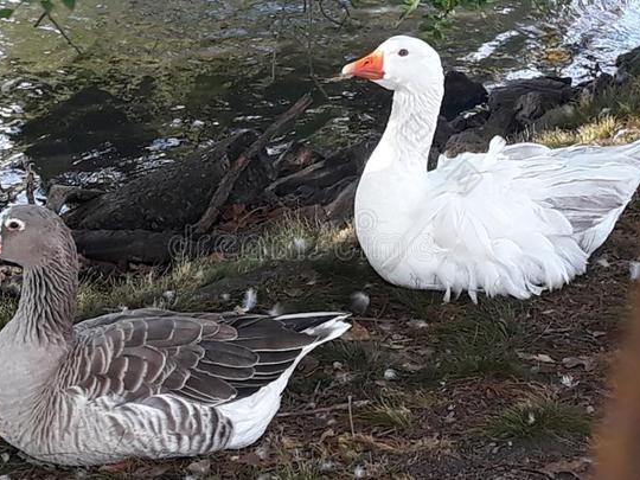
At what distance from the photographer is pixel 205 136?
383 inches

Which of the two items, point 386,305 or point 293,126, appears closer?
point 386,305

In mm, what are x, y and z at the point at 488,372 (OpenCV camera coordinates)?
(757, 595, 4047)

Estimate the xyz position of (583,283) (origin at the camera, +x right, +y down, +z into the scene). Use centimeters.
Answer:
(139, 23, 477)

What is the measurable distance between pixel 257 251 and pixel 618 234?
7.05 feet

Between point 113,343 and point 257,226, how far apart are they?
3.49 m

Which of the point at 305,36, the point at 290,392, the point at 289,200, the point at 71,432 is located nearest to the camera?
the point at 71,432

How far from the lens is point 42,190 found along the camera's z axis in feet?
28.4

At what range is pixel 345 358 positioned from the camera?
4255 mm

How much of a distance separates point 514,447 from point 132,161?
6571 mm

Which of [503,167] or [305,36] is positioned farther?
[305,36]

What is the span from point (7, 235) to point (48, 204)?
4.00 metres

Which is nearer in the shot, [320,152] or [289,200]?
[289,200]

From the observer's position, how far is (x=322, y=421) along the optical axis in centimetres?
389

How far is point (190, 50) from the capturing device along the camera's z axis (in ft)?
39.2

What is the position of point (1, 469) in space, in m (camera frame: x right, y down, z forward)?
(-1.31, 0.95, 3.71)

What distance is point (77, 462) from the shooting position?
3.60 m

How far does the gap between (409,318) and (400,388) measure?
2.27ft

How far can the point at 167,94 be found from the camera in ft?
35.2

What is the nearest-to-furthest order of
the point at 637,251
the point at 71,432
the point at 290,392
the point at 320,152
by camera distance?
the point at 71,432 < the point at 290,392 < the point at 637,251 < the point at 320,152

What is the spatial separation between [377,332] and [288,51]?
8067 mm

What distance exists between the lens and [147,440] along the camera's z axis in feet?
11.5

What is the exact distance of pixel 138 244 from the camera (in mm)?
6794
